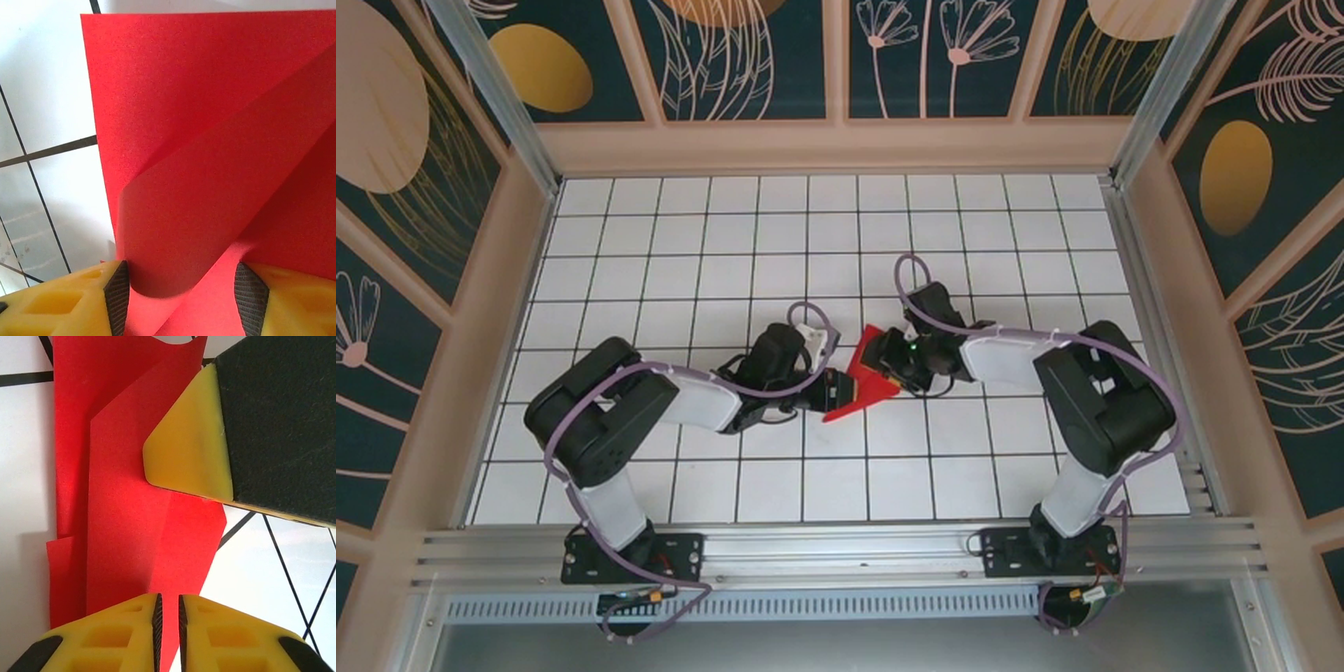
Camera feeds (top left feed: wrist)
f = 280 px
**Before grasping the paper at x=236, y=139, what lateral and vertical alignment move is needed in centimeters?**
1.2 cm right, 4.8 cm up

